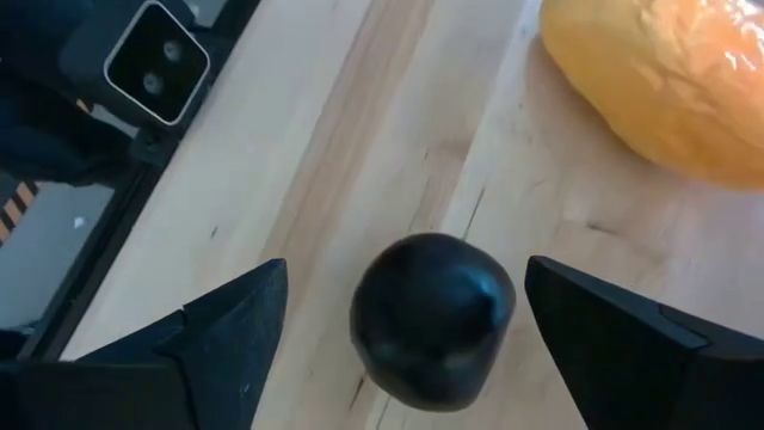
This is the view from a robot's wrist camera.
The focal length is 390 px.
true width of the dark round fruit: 4.7cm
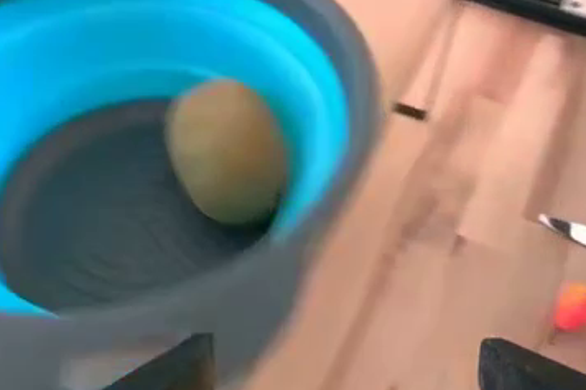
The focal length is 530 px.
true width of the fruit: 4.9cm
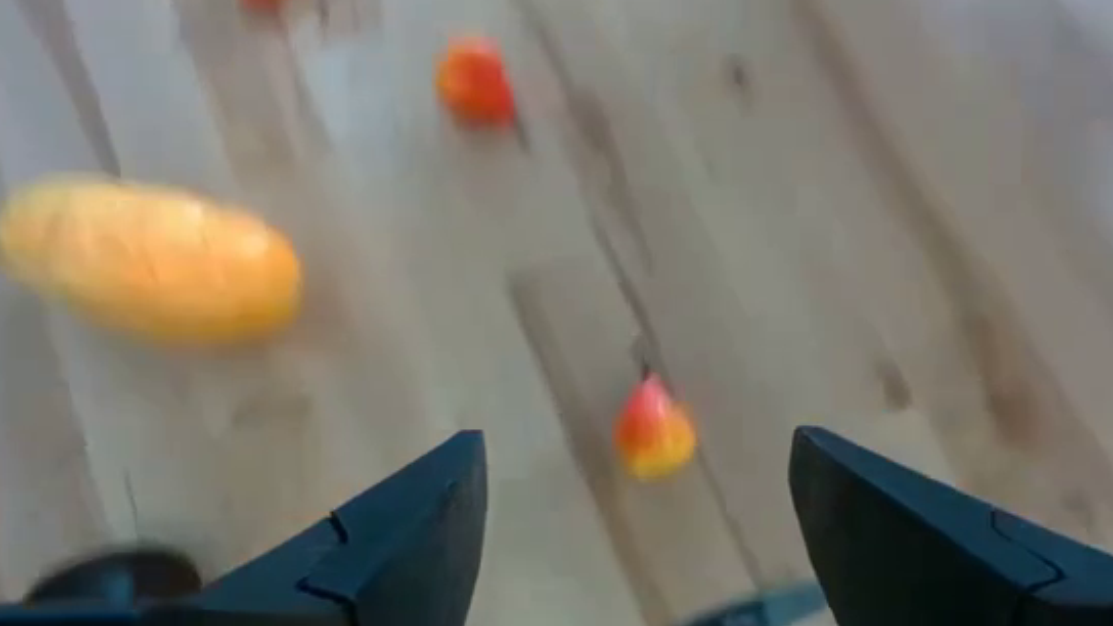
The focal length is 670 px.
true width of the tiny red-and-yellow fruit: 2.9cm
